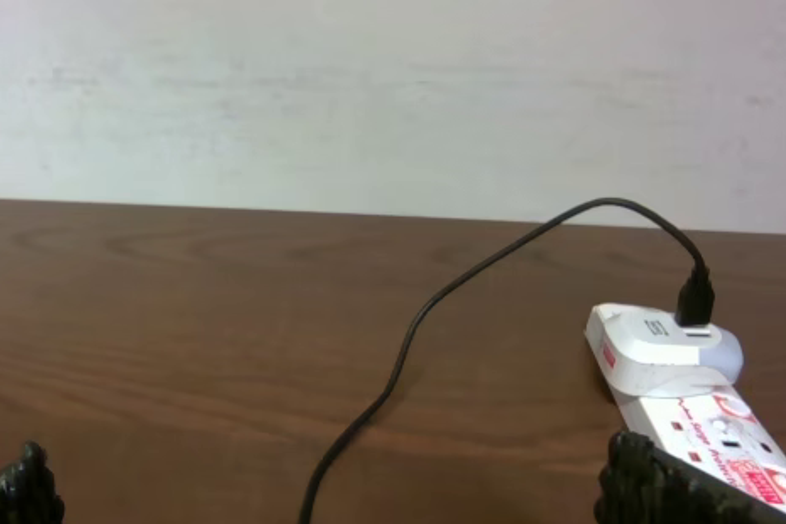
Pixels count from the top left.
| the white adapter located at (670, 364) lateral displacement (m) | right 0.19 |
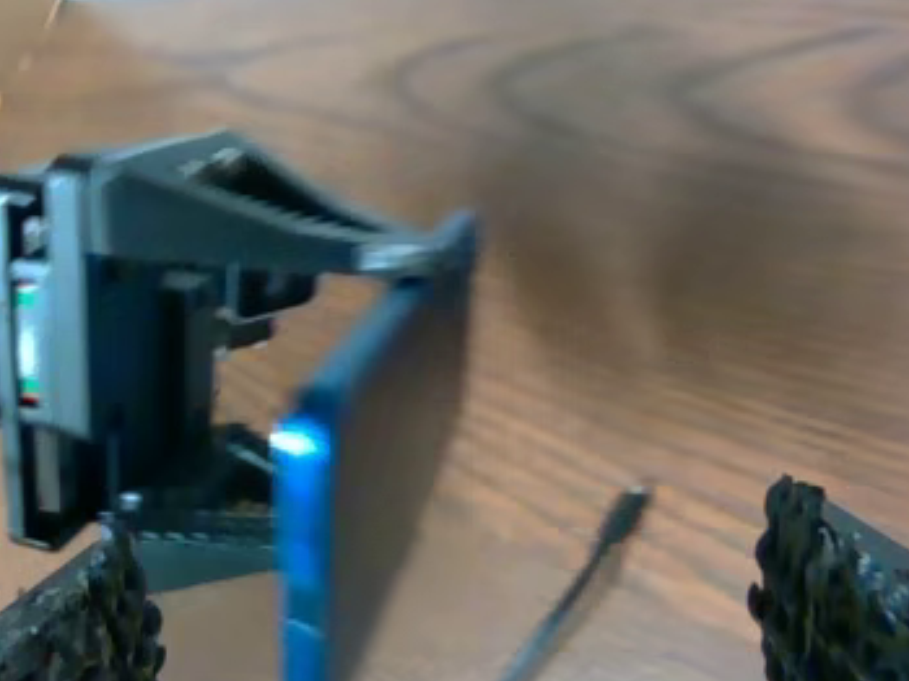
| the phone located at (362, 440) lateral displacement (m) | left 0.01 |
